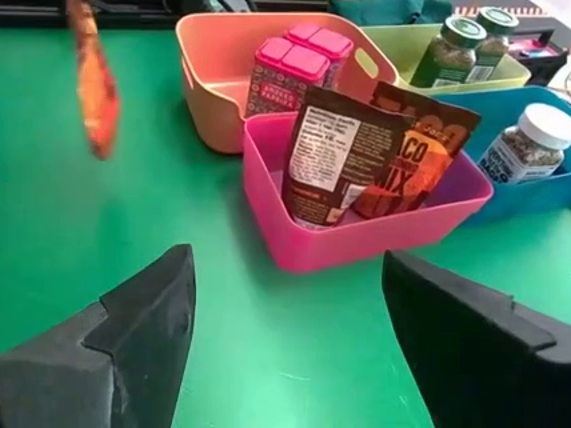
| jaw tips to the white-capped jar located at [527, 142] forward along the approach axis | 25.6 cm |
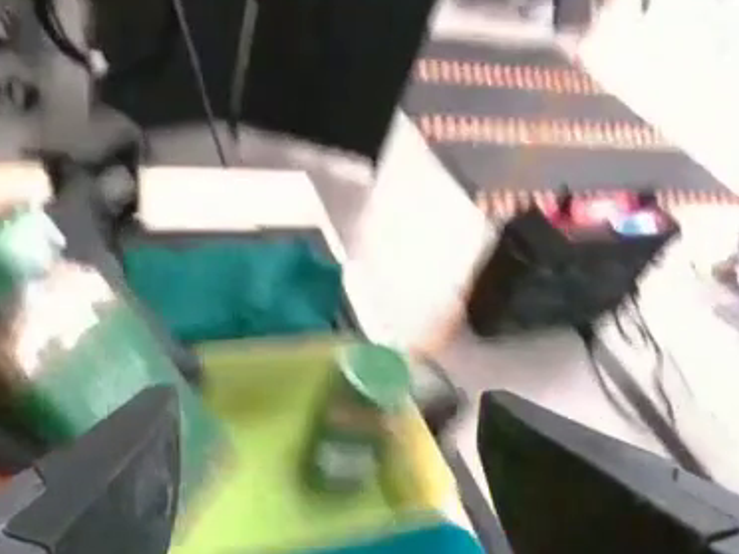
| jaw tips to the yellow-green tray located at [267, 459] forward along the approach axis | 26.0 cm |
